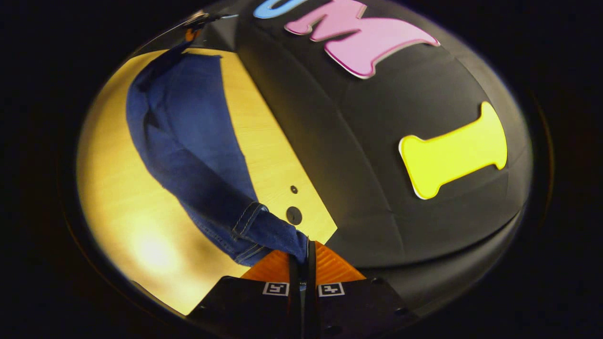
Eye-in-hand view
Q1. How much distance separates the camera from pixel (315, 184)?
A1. The camera is 19.3in from pixel (315, 184).

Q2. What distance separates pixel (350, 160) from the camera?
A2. 14.6in from the camera.

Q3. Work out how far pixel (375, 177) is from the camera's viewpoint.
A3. About 13.5in.

